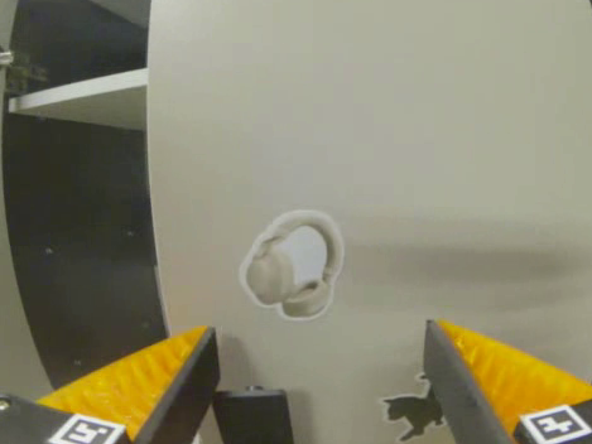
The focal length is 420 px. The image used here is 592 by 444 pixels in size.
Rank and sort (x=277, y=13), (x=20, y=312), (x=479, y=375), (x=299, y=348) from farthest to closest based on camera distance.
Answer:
(x=20, y=312), (x=299, y=348), (x=277, y=13), (x=479, y=375)

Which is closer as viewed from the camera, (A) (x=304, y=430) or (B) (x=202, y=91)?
(B) (x=202, y=91)

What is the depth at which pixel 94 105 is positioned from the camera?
1.205 feet

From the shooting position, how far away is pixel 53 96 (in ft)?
1.092

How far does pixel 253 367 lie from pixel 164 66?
0.504 ft

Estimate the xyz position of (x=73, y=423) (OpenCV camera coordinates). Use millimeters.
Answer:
(-54, 59, 78)

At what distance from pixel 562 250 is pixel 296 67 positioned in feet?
0.518

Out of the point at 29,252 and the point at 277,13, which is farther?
the point at 29,252

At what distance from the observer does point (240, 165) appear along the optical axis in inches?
6.31

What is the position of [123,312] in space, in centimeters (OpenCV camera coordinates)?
(-25.4, 15.8, 55.3)

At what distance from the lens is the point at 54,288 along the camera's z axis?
41.8cm

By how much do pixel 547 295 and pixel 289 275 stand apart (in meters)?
0.126

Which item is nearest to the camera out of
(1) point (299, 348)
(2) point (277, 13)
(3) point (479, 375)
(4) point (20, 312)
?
(3) point (479, 375)

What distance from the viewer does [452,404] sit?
0.116 m

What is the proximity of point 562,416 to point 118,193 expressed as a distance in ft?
1.915

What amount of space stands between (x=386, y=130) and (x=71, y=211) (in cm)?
43.3

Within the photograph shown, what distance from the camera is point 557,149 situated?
0.523ft

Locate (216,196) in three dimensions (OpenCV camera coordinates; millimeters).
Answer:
(-32, -11, 162)

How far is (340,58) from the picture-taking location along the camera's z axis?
0.154 m

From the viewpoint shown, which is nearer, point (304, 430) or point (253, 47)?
point (253, 47)

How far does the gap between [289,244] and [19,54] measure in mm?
386

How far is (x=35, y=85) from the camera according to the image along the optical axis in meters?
0.362

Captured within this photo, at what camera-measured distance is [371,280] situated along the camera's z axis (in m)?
0.169
